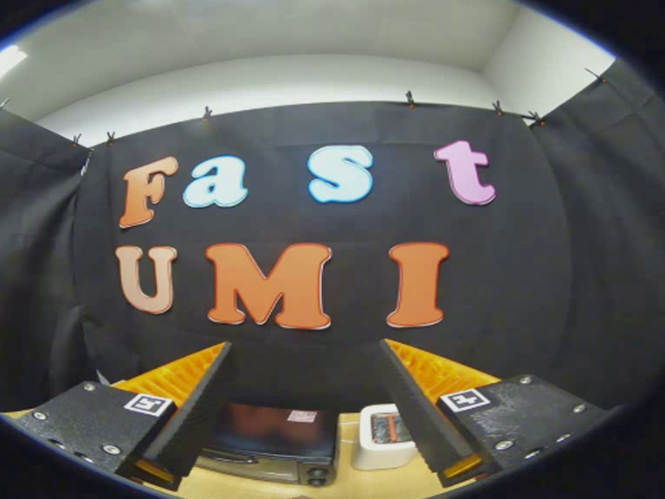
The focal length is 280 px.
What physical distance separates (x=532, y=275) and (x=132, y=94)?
8.430 ft

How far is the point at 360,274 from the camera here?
29.88 inches

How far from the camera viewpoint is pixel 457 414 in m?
0.071

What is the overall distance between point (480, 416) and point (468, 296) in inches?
30.24

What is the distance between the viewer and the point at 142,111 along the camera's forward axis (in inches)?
53.32

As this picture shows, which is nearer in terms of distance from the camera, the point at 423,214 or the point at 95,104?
the point at 423,214

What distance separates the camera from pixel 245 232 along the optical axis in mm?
795

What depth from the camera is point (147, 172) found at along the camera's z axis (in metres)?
0.852

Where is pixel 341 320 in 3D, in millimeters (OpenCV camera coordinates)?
(27, 218, 744)

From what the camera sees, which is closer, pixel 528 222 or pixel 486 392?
pixel 486 392

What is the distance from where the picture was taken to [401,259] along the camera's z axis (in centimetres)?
76.0

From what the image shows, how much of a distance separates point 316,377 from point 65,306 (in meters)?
1.084

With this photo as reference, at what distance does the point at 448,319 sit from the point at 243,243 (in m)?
0.642

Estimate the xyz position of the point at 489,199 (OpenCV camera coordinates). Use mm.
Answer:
(497, -176, 783)

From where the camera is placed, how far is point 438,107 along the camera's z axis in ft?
2.745

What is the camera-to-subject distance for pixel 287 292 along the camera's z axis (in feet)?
2.486

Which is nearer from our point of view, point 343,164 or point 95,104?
point 343,164

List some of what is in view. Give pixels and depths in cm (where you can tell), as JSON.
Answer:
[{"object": "toaster oven", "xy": [268, 442], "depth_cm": 46.5}, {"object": "small white pop-up toaster", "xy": [384, 437]}, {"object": "pale ceiling", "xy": [281, 20]}]
